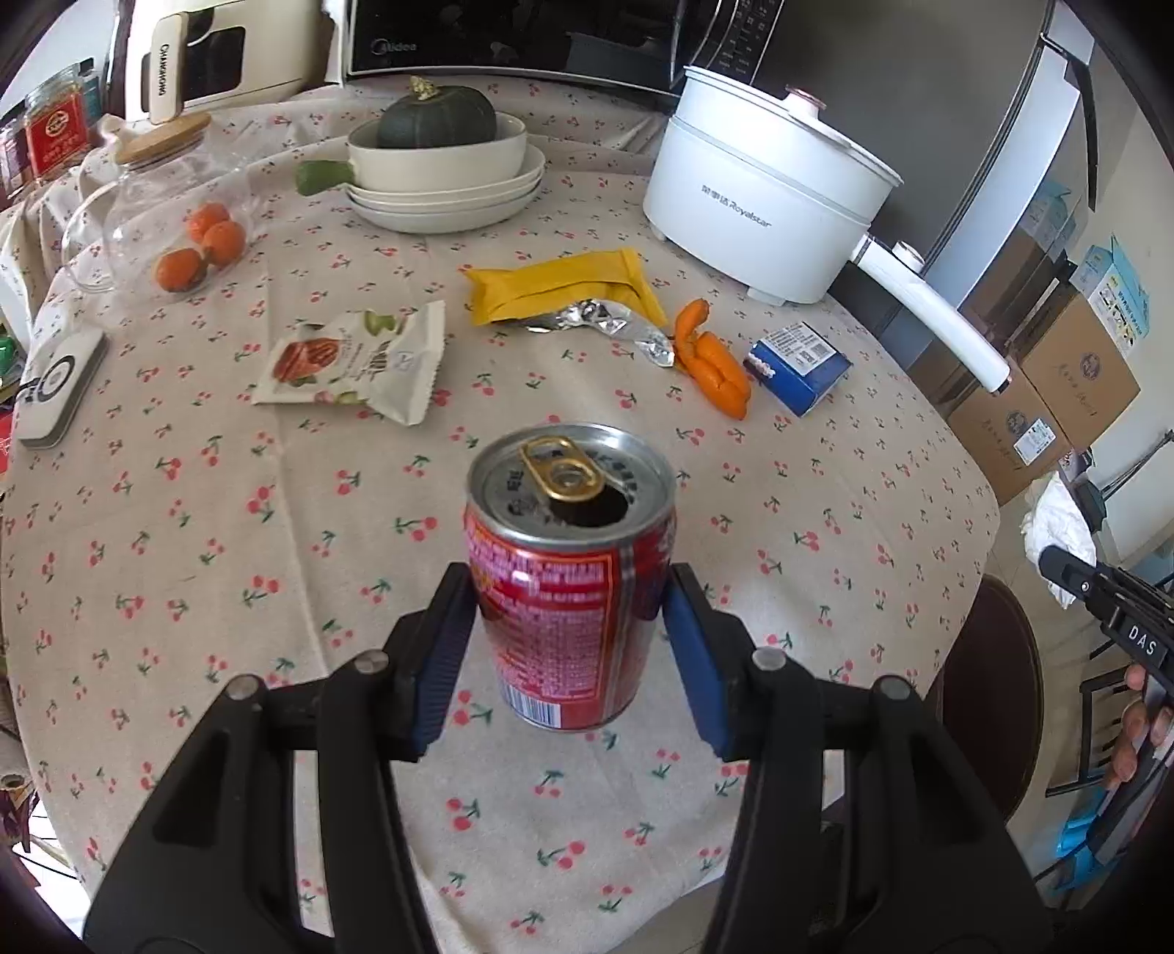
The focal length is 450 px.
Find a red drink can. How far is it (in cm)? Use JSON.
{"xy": [573, 573], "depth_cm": 8.9}
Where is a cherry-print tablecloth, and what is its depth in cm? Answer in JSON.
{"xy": [221, 551], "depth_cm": 15.6}
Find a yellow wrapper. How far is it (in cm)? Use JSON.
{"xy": [566, 290], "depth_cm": 26.5}
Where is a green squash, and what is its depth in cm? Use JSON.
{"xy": [438, 120], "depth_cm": 26.0}
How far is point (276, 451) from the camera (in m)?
0.190
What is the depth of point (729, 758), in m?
0.061
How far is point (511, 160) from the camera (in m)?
0.293
